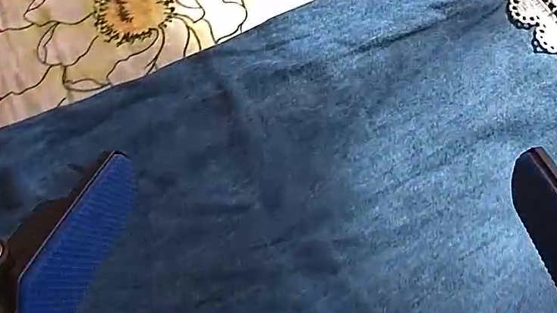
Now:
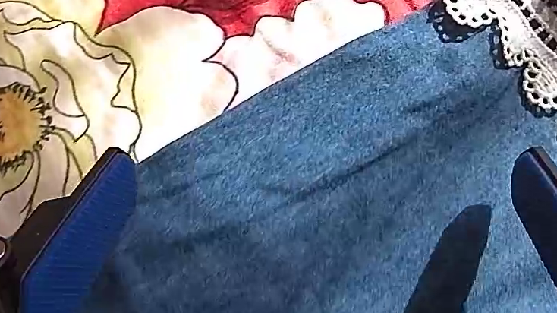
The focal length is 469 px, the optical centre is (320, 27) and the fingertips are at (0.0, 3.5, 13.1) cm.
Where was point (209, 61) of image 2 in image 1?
out of view
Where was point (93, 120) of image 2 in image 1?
[209, 10]
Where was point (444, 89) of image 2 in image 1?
out of view
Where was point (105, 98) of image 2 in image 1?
out of view
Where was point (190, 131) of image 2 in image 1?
[288, 10]
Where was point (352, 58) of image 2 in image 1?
out of view
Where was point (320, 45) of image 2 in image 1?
out of view
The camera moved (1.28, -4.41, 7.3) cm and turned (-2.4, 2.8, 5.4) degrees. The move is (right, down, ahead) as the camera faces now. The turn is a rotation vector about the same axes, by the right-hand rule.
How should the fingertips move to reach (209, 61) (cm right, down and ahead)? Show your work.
Match in image 1: out of view, so can't triangulate
Depth ≈ 15.7 cm
Right of the camera = (x − centre x) × depth ÷ focal length = (209 − 320) × 15.7 ÷ 469 = -3.7 cm
Down from the camera = (y − centre y) × depth ÷ focal length = (61 − 27) × 15.7 ÷ 469 = 1.1 cm
Offset = (right, down, depth) − fingertips = (-3.7, 1.1, 15.7) − (0.0, 3.5, 13.1) = (-3.7, -2.4, 2.6) cm
Is that point where the fingertips would close? no
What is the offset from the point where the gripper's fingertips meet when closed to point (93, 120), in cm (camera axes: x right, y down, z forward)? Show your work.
Match in image 1: (209, 10)
Lens distortion: too large to triangulate
Depth ≈ 14.6 cm
Right of the camera ≈ -7.8 cm
Down from the camera ≈ 3.2 cm
Offset = (right, down, depth) − fingertips = (-7.8, 3.2, 14.6) − (0.0, 3.5, 13.1) = (-7.8, -0.3, 1.5) cm
Is that point where the fingertips would close? no
